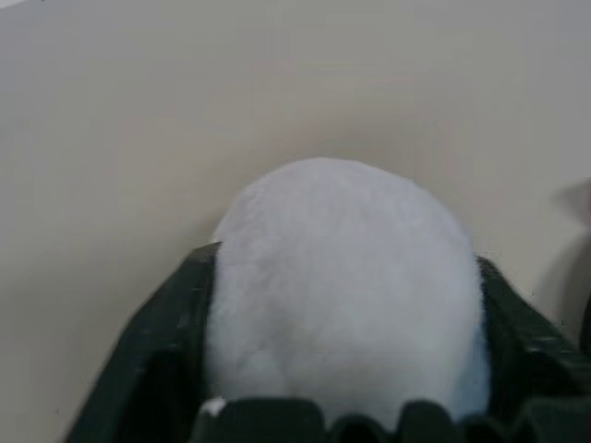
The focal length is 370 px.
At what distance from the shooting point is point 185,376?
6.4cm

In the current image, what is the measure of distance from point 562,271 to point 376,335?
91 mm

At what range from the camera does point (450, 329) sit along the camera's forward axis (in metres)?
0.067

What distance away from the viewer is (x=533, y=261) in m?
0.121

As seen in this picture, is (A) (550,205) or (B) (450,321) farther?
(A) (550,205)

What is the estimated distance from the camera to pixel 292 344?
2.57 inches

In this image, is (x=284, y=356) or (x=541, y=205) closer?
(x=284, y=356)

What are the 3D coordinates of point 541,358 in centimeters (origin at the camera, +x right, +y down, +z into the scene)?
(4.2, 2.3, 6.1)

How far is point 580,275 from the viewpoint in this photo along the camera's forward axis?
0.117 metres

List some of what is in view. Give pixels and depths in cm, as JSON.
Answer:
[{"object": "grey pouch", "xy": [342, 287], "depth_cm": 6.7}]

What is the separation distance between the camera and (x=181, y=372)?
0.063 meters

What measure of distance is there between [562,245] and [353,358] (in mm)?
102

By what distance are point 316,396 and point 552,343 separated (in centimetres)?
4.2

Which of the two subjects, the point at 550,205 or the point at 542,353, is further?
the point at 550,205

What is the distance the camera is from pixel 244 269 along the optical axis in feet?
0.245

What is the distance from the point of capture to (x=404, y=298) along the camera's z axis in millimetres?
66

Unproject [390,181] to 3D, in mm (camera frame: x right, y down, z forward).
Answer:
(22, -10, 85)
